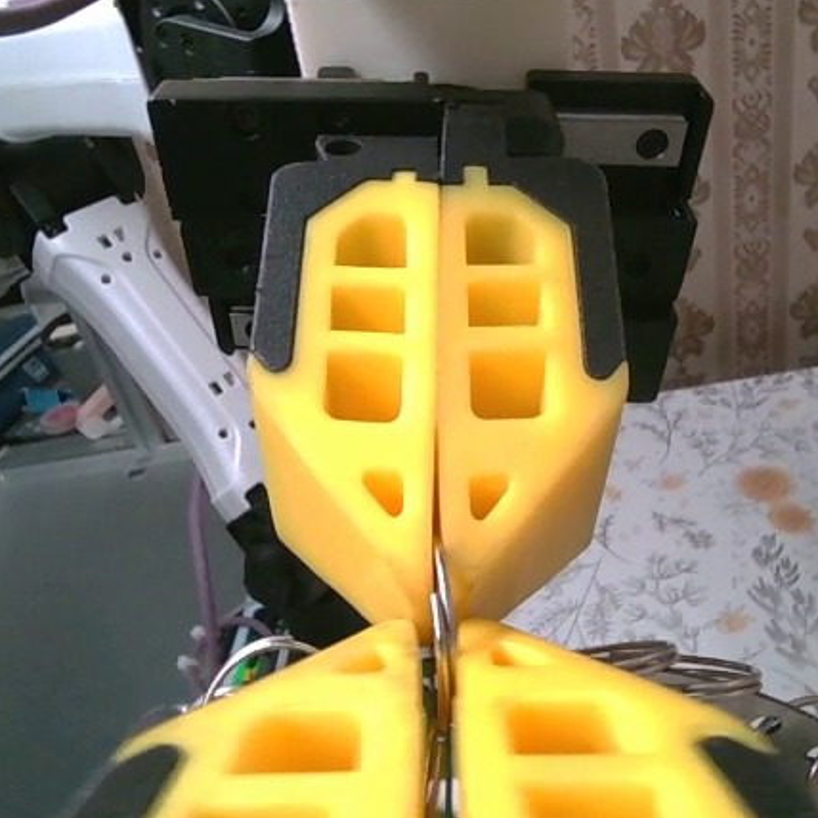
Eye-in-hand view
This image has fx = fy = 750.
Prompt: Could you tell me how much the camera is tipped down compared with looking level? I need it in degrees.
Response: 32 degrees

